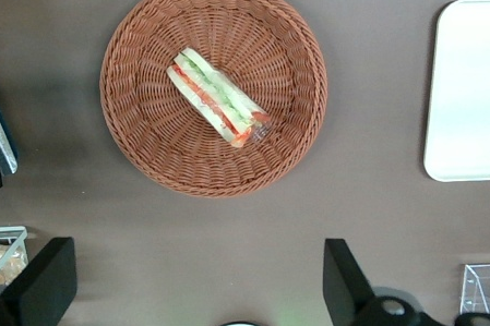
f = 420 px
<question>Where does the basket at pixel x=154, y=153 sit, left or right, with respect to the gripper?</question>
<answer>left</answer>
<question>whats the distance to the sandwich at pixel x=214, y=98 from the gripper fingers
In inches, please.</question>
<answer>13.8</answer>
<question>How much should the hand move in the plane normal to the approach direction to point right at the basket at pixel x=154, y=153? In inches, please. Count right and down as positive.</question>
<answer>[-3.8, 3.1]</answer>
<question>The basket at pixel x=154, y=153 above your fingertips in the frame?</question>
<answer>yes</answer>
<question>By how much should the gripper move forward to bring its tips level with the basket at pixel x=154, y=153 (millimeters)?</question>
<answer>422</answer>
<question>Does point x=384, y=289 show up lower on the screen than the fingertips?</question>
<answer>yes</answer>
